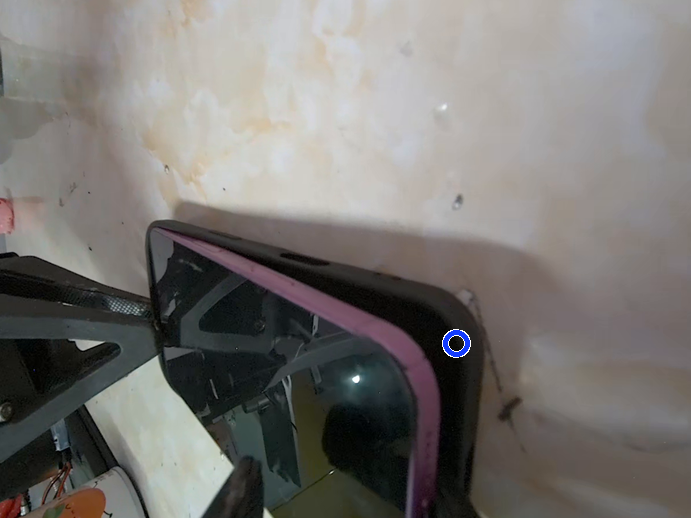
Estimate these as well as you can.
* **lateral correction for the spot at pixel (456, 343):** right
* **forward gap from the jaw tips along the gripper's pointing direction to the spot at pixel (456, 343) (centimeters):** 0.5
